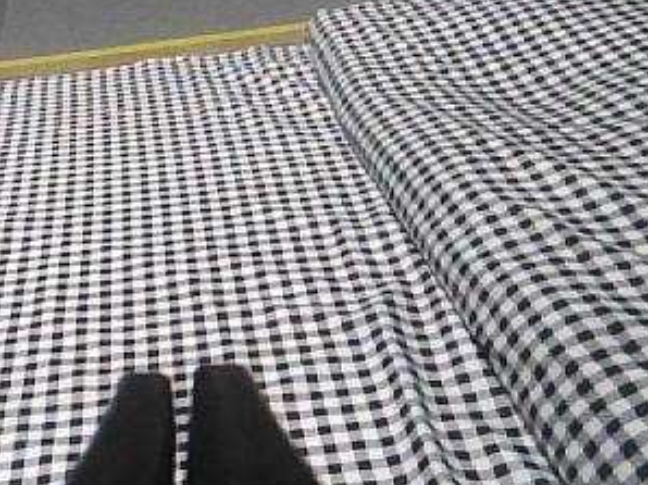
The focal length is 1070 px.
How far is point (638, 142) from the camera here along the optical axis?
3.288ft

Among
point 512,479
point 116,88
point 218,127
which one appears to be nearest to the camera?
point 512,479

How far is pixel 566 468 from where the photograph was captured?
2.359ft

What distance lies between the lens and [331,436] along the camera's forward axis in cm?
78.7

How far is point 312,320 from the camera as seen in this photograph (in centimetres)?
91.1

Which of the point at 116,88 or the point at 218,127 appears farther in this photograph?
the point at 116,88

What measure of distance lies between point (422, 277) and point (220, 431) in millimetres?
859

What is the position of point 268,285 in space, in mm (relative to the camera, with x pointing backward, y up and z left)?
(-963, -39, 49)

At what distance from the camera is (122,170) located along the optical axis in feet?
3.869

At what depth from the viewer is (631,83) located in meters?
1.111

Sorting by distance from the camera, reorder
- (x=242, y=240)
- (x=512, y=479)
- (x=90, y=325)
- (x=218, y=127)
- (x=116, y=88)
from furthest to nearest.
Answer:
(x=116, y=88), (x=218, y=127), (x=242, y=240), (x=90, y=325), (x=512, y=479)

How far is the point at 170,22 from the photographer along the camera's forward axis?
3058 millimetres

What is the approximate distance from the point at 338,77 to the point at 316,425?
0.579m

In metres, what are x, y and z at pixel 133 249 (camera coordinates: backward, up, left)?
(-1.027, -0.008, 0.182)

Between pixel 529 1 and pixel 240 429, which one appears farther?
pixel 529 1

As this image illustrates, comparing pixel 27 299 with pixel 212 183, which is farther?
pixel 212 183

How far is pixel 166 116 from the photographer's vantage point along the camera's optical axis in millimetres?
1303

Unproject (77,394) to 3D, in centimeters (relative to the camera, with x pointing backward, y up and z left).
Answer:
(-83.8, -12.0, 19.3)

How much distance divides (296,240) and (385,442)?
0.295 meters

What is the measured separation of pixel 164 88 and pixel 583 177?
2.043 feet

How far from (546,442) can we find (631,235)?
20.2 centimetres

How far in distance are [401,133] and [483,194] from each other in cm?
17.1

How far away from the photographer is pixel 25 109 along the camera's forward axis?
1.361 metres
